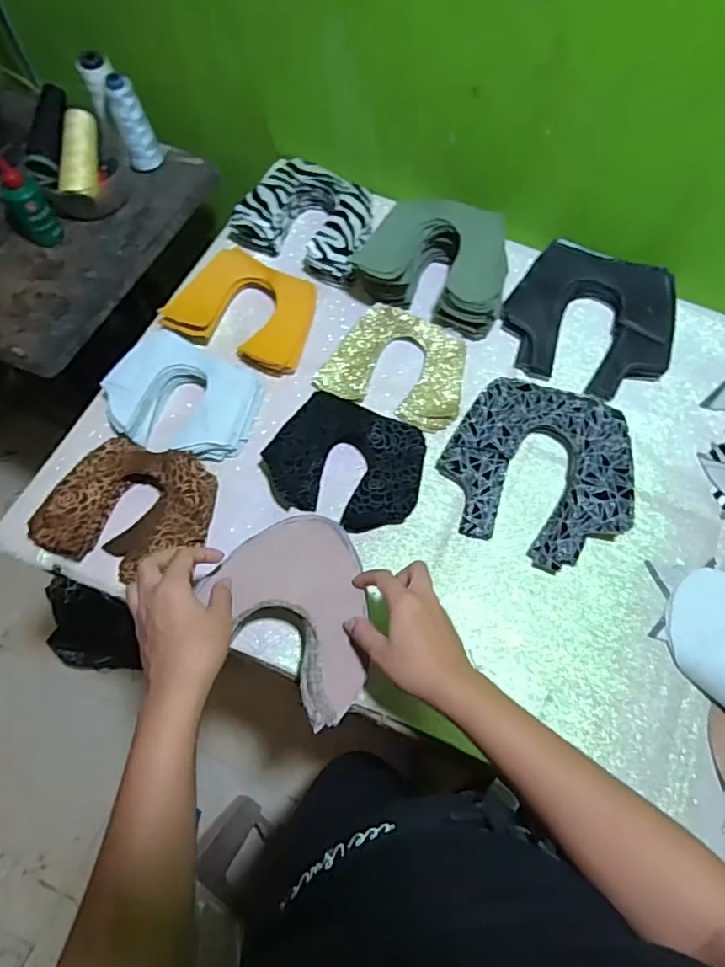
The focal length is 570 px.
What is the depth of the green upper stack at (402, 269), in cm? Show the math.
Endpoints: (352, 268), (507, 268)
Actual size: about 18.6 cm
Apparent size = 507 - 352 = 155 px
Distance from the camera = focal length * actual size / apparent size = 570 * 18.6 / 155 = 68.4 cm
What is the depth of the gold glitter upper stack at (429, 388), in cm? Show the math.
Endpoints: (324, 363), (458, 415)
Actual size: about 16.9 cm
Apparent size = sqrt((458 - 324)^2 + (415 - 363)^2) = 144 px
Distance from the camera = focal length * actual size / apparent size = 570 * 16.9 / 144 = 66.9 cm
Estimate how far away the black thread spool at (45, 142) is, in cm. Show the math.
Endpoints: (51, 83), (39, 182)
Actual size: about 12.5 cm
Apparent size = sqrt((51 - 39)^2 + (182 - 83)^2) = 100 px
Distance from the camera = focal length * actual size / apparent size = 570 * 12.5 / 100 = 71.2 cm
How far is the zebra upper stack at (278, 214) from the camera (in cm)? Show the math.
Endpoints: (247, 192), (365, 240)
Actual size: about 16.3 cm
Apparent size = sqrt((365 - 247)^2 + (240 - 192)^2) = 127 px
Distance from the camera = focal length * actual size / apparent size = 570 * 16.3 / 127 = 73.2 cm
